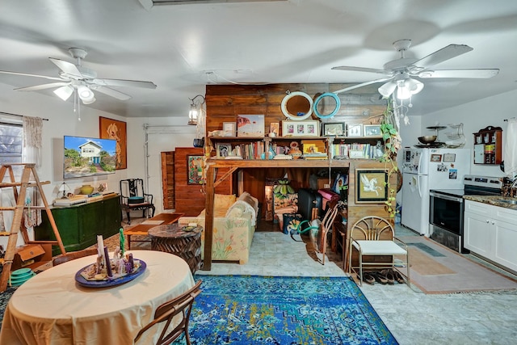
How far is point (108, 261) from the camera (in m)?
1.872
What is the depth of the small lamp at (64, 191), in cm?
468.4
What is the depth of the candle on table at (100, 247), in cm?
192.8
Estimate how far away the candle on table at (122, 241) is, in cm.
205.1
